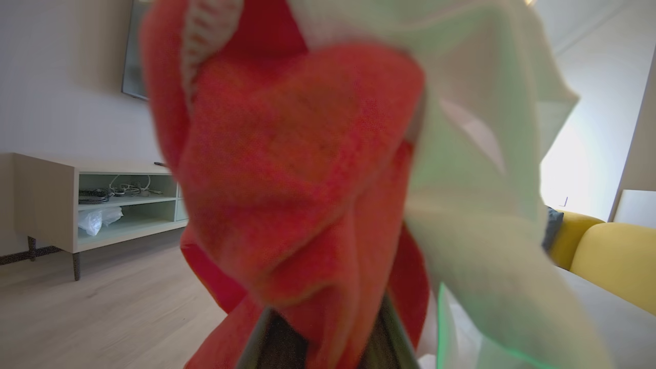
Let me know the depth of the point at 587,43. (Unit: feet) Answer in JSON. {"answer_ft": 6.3}
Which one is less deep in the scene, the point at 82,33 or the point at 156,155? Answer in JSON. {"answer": "point at 82,33"}
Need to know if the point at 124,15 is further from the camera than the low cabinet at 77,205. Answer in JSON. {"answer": true}
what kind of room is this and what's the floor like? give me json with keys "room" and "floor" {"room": "living room", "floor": "light wood-look"}
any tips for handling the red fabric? pinch a thick fold of it firmly and lift slowly so it doesn't slip or snag on the pale material beside it.
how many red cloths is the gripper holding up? just one
